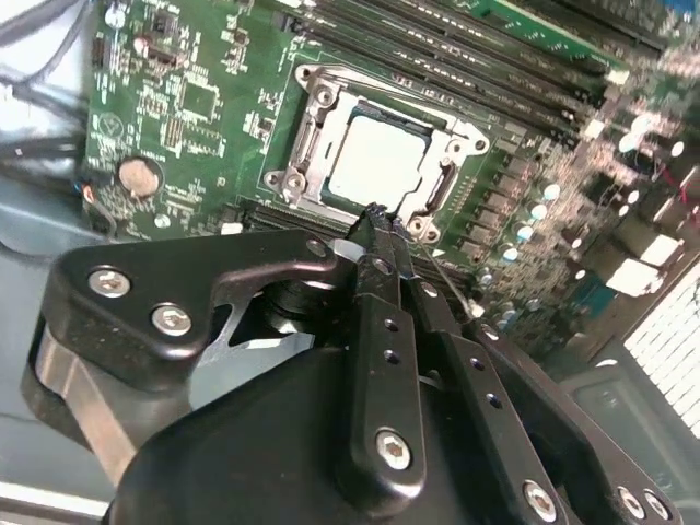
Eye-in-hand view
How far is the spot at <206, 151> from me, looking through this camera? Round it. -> 22 centimeters
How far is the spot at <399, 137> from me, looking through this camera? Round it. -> 21 centimeters
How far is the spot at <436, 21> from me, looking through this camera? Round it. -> 19 centimeters
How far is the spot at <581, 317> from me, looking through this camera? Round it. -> 27 centimeters
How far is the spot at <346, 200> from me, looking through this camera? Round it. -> 23 centimeters
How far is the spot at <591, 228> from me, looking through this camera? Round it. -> 24 centimeters
